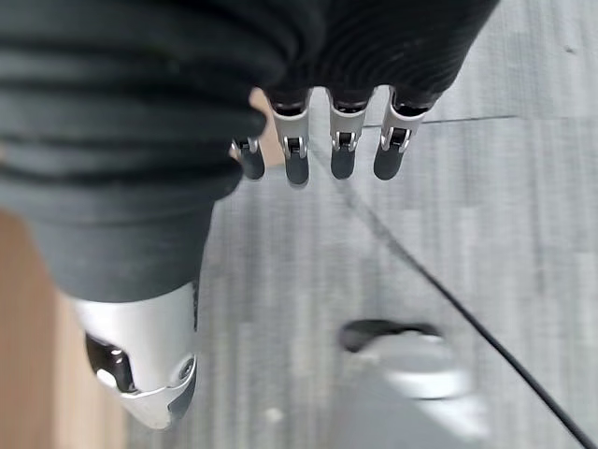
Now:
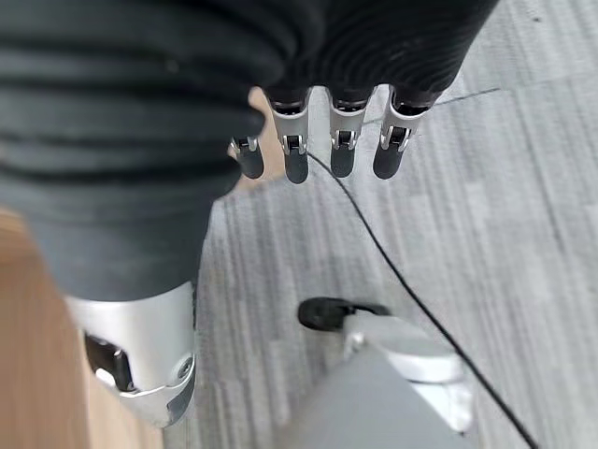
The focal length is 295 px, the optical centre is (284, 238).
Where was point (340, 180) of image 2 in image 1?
[338, 180]
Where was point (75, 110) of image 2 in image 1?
on the gripper
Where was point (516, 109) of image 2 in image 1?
[528, 141]
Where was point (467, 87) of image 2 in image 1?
[483, 108]
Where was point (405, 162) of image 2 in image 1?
[404, 170]
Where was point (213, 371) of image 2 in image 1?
hidden
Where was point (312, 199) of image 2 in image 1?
[307, 195]
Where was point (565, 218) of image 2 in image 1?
[552, 260]
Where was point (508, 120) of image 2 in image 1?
[518, 151]
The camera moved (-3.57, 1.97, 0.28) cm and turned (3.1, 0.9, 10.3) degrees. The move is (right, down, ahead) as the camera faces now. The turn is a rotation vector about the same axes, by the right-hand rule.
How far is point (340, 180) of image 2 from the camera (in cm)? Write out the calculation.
Same point in image 1: (338, 180)
Lens distortion: small
Corrected for the turn = (338, 180) rotated by (-3.1, -0.9, -10.3) degrees = (323, 188)
Parallax in x = 323 - 340 = -17 px
Pixels from centre = 323 - 284 = 39 px
Depth = (focal length * move right - pixels from centre * move ahead) / parallax = (295 * (-3.57) - 39 * 0.28) / (-17) = (-1053.15 - 10.92) / (-17) = -1064.07 / (-17) = 62.6 cm
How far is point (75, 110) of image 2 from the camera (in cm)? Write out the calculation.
Same point in image 1: it moves with the camera, so can't triangulate
Estimated depth: about 4.5 cm
